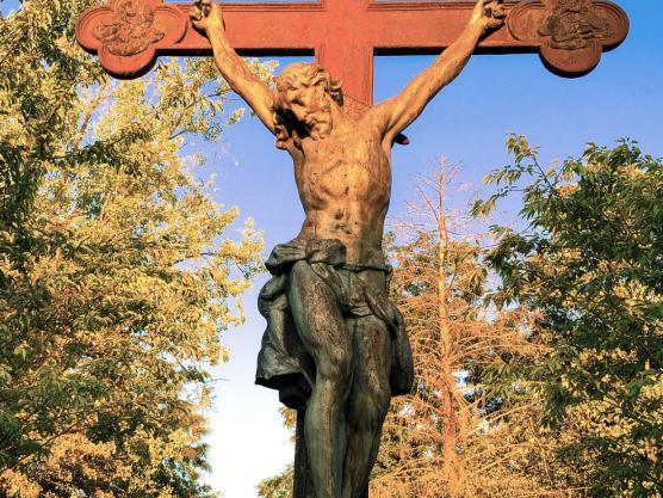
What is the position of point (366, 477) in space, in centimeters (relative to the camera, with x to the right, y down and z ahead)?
(12, 81, 315)

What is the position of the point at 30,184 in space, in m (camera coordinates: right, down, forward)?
(-3.04, -0.65, 8.87)

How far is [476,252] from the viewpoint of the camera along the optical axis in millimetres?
14352

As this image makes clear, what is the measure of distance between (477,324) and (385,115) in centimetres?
1587

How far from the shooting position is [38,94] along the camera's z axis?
9864 millimetres

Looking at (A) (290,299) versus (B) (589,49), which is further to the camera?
(B) (589,49)

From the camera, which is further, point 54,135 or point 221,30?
point 54,135

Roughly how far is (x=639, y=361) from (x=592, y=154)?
2635mm

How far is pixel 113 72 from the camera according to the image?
4.38m

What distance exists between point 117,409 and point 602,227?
7.23 meters

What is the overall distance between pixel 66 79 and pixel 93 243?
6.84ft

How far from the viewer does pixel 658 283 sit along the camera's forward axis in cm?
946

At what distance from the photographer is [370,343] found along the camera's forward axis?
3.23 m

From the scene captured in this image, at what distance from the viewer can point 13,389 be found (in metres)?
9.30

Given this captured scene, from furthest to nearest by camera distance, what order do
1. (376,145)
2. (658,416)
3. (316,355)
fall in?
(658,416), (376,145), (316,355)

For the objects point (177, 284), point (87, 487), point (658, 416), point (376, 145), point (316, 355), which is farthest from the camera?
point (87, 487)

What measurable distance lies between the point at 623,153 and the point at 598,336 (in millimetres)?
2149

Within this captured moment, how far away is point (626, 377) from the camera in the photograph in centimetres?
1072

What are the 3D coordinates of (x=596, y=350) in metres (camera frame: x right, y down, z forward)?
(3.13, 1.20, 10.59)

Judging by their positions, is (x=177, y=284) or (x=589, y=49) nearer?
(x=589, y=49)

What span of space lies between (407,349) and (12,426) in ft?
19.5

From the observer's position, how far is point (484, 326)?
63.8 feet

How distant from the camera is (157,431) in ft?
50.3
